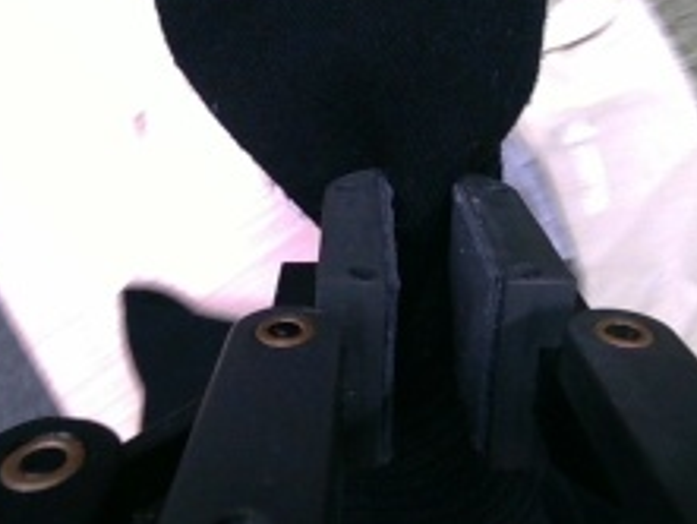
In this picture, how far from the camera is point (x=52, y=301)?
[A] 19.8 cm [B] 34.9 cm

[B]

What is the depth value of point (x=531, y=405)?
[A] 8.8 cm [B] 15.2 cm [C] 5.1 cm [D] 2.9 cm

[A]

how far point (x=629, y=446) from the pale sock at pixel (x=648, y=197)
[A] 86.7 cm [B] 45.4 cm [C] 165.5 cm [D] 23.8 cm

[D]

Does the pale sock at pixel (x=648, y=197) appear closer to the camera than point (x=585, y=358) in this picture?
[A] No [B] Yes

[A]

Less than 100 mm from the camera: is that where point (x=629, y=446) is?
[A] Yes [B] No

[A]

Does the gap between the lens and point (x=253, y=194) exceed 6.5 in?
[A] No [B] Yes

[B]

